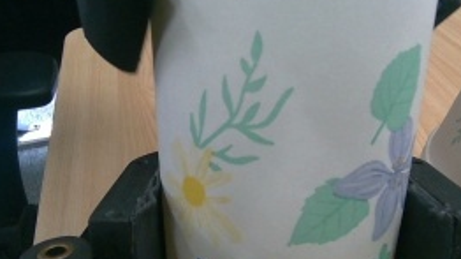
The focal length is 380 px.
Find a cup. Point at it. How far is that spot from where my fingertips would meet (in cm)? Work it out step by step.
Where the fingertips would meet: at (270, 178), depth ≈ 11.2 cm
Cup: at (294, 25), depth ≈ 5.7 cm
Ahead = object depth - fingertip depth = 5.7 - 11.2 = -5.5 cm
Right of the fingertips ≈ -0.1 cm
Down from the fingertips ≈ -2.6 cm
Distance = √(ahead² + right² + down²) = √((-5.5)² + (-0.1)² + (-2.6)²) = 6.1 cm
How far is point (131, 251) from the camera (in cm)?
6.8
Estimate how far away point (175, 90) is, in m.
0.068
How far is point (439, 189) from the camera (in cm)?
8.0
